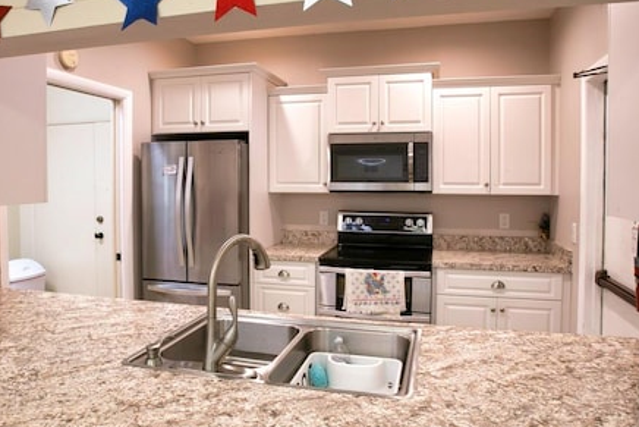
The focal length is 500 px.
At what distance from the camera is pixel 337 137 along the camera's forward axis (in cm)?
374

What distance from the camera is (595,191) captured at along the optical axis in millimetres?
2874

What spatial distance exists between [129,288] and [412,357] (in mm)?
2682

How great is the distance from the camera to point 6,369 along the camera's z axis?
4.15 ft

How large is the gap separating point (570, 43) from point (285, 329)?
2649 mm

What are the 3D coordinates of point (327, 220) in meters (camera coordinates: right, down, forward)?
(0.06, 0.07, 4.19)

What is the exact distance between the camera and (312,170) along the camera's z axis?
3870mm

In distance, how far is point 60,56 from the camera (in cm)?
290

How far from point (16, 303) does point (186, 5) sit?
1.53 meters

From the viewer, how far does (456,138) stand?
3680mm

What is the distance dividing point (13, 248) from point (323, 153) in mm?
3267

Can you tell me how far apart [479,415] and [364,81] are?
9.73ft

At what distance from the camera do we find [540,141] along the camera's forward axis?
3546mm

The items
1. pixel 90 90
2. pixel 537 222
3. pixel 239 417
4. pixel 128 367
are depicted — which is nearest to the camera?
pixel 239 417

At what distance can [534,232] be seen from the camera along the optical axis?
3.85 meters

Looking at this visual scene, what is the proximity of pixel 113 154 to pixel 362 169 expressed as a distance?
179 cm

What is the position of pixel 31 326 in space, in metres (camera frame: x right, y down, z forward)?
(-0.98, 0.39, 1.63)

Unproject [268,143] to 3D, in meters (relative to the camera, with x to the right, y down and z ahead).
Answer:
(-0.40, -0.54, 3.95)

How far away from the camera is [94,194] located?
4.45m

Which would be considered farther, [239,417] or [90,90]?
[90,90]

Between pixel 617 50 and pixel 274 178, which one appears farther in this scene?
pixel 274 178

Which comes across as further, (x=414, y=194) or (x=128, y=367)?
(x=414, y=194)

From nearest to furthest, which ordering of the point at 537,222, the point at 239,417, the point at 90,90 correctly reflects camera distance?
the point at 239,417 → the point at 90,90 → the point at 537,222
